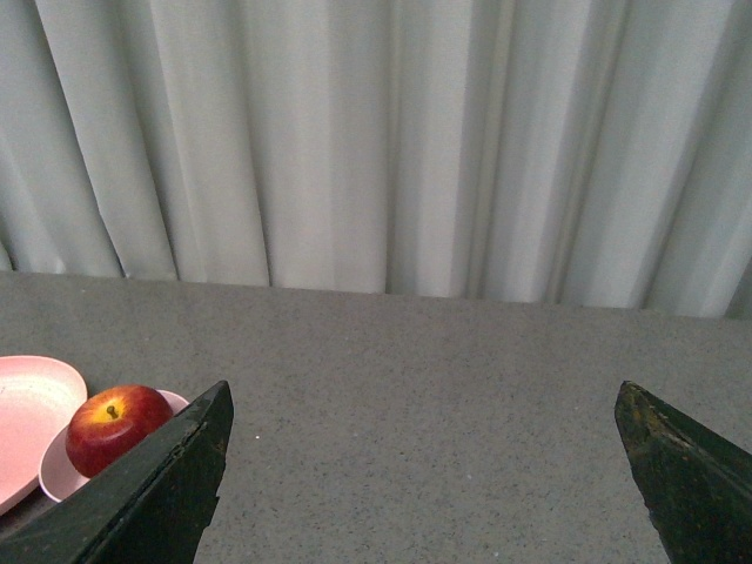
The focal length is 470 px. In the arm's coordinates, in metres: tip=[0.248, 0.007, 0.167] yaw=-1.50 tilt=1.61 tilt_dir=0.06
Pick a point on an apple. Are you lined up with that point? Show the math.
Apple: at (116, 425)
Spot straight below the gripper: below the picture
Offset right in the picture ~ -0.204 m
Offset up in the picture ~ 0.181 m
Picture right, in the arm's axes = (cos(yaw), sin(yaw)) = (cos(-1.50), sin(-1.50)) = (0.071, -0.997)
Picture up, in the arm's axes = (-sin(yaw), cos(yaw)) = (0.997, 0.071)
Move = offset right * picture right + offset up * picture up = -0.204 * (0.071, -0.997) + 0.181 * (0.997, 0.071) = (0.166, 0.216) m
Target = tip + move = (0.248, 0.007) + (0.166, 0.216) = (0.414, 0.223) m
Length of the move = sqrt(0.166**2 + 0.216**2) = 0.272 m
Lined up (within 0.02 m)? 0.272 >= 0.02, so no
